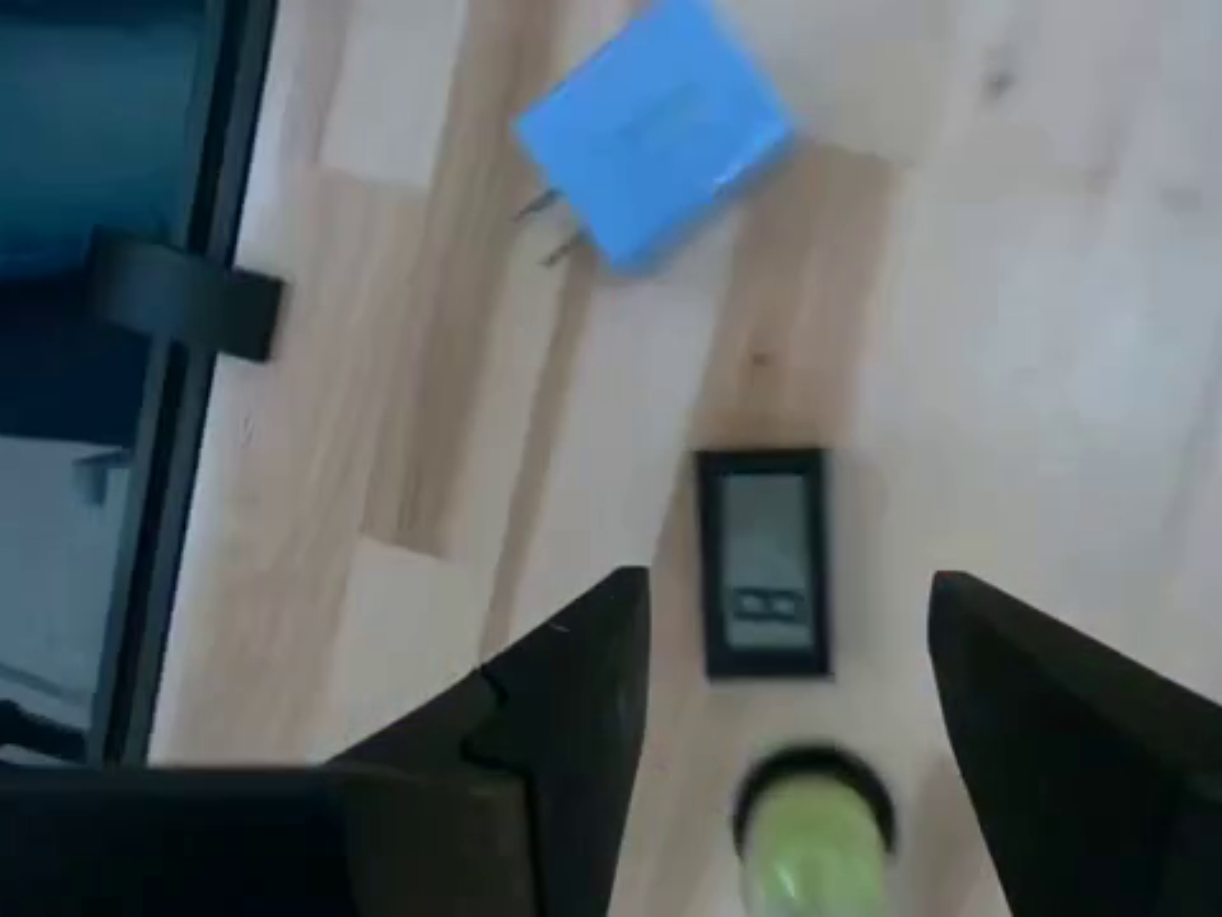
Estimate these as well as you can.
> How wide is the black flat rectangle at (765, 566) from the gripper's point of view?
32 mm
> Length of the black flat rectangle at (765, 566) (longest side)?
60 mm
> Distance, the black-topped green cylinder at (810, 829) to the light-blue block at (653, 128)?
175 mm
